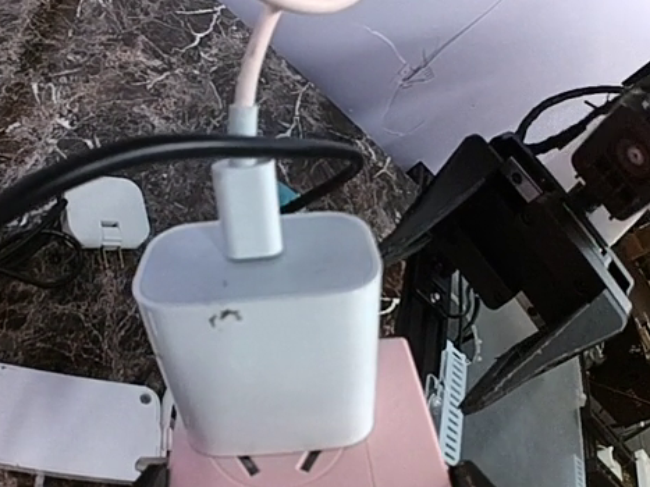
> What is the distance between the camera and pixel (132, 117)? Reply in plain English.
About 40.3cm.
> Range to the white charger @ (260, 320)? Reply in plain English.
Its depth is about 7.3cm.
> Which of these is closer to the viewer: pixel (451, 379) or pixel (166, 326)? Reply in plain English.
Pixel (166, 326) sits closer.
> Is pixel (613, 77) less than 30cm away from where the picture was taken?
Nope
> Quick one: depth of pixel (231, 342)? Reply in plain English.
Pixel (231, 342) sits about 7.5cm away.
